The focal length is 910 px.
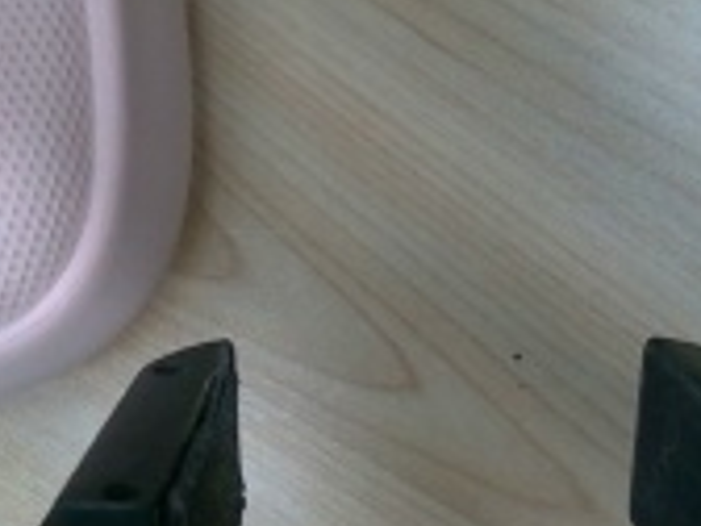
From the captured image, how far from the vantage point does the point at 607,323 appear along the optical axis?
0.546ft

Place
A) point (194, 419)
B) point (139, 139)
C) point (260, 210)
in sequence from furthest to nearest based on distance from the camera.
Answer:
point (260, 210) → point (139, 139) → point (194, 419)

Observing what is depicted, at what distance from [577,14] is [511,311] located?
0.182 feet

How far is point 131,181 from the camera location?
0.151 meters

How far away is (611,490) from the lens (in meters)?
0.165

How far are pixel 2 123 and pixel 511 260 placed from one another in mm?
90

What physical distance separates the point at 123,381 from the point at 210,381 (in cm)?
8.3

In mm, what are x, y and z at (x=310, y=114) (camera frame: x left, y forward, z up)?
(7, 172, 27)

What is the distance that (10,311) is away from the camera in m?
0.146

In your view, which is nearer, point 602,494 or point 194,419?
point 194,419

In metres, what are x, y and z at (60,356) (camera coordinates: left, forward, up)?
(0.048, 0.152, -0.016)

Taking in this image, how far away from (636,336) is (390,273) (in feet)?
0.154

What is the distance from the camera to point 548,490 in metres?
0.166

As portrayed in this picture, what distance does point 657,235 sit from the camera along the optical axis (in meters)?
0.167

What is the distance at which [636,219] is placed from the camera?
16.7 centimetres

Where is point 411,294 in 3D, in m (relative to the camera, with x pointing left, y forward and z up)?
(-0.011, 0.169, -0.006)

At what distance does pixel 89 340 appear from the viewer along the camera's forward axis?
0.502 feet

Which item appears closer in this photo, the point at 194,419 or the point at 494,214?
the point at 194,419

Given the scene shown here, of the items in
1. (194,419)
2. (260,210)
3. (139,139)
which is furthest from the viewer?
(260,210)

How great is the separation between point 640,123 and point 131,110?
0.296 ft

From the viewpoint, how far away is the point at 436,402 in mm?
168

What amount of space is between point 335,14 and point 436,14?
18 mm

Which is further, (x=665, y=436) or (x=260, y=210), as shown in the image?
(x=260, y=210)
